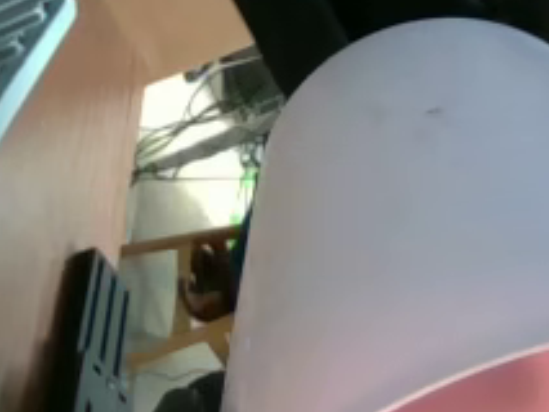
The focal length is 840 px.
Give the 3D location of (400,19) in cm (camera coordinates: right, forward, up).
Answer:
(3.0, 19.8, 4.4)

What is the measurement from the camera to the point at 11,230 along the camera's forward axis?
1.884 ft

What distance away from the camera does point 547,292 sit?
0.06 metres

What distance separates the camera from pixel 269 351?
0.255ft

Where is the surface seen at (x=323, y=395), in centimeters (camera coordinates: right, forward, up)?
(0.4, 6.6, -1.4)

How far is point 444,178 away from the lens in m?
0.09

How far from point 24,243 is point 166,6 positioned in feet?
1.32

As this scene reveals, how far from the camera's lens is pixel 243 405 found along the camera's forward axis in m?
0.07

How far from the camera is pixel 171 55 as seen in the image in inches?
37.22

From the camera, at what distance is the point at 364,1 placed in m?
0.20

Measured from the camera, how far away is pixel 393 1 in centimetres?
19.6

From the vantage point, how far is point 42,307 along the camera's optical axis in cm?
58.7

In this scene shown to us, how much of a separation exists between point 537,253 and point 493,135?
0.98 inches

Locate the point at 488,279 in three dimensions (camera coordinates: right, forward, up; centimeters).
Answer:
(1.6, 6.7, -0.6)

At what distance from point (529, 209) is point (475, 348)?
0.061ft
